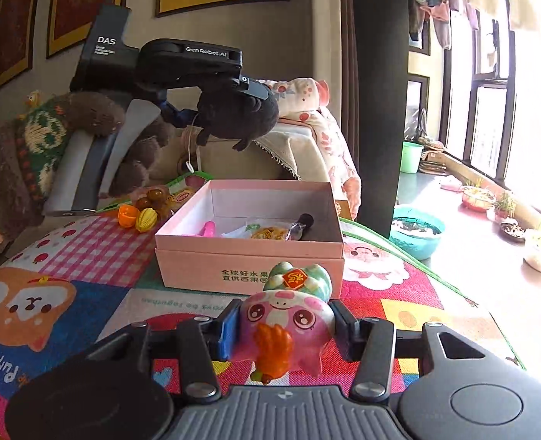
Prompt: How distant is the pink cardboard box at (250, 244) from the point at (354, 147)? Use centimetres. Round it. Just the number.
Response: 79

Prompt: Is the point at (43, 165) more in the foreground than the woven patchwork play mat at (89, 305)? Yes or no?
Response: Yes

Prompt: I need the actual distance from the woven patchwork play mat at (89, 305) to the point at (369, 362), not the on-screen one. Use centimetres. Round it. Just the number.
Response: 33

